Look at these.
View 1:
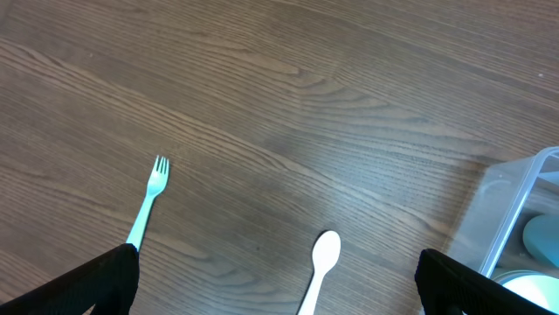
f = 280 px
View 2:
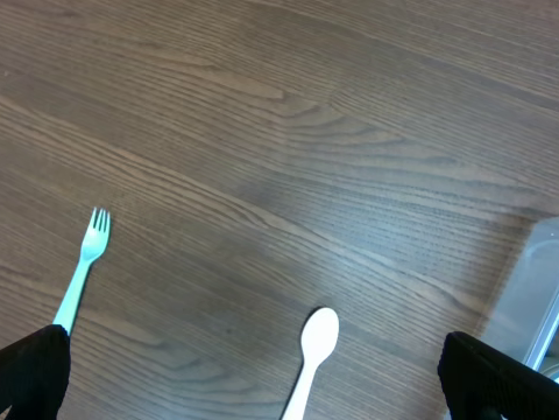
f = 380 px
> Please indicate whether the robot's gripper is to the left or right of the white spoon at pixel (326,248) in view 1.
left
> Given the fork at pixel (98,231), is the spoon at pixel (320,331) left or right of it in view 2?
right
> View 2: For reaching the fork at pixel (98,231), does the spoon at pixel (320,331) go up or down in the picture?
up
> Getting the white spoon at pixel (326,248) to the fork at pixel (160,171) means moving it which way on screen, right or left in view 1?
left
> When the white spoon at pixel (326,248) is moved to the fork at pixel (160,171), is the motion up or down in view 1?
up
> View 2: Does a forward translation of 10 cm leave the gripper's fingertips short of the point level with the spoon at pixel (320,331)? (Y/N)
Y
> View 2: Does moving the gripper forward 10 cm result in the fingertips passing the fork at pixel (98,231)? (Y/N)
N
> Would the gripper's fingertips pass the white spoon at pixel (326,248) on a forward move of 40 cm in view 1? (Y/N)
Y
